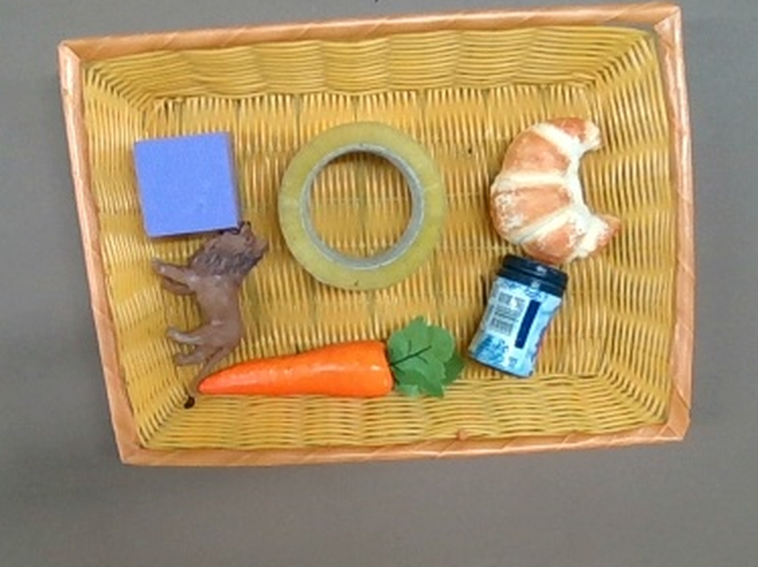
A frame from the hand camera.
- Exceeds 4.5 centimetres in width: the tape? Write 1 for yes and 0 for no.
- 1
- Exceeds 90 centimetres in width: the yellow basket? Write 1 for yes and 0 for no.
- 0
- Range to the yellow basket?
- The estimated depth of the yellow basket from the camera is 54.1 centimetres.
